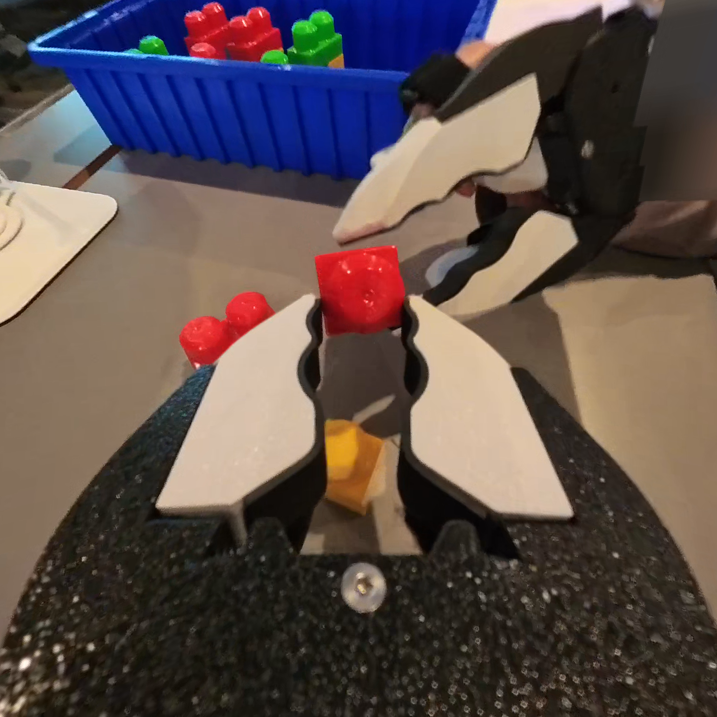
Give me the range from the camera to the spot at pixel (338, 597). Answer in cm. roughly 5.2 cm
Give me the range from the camera to the spot at pixel (170, 481). Answer in cm. roughly 6.9 cm
Give me the range from the camera to the spot at pixel (642, 339). Answer in cm. roughly 24.8 cm
Give me the range from the camera to the spot at pixel (341, 390). Answer in cm. roughly 24.6 cm
Give me the range from the camera to the spot at pixel (416, 170). Answer in cm. roughly 13.0 cm
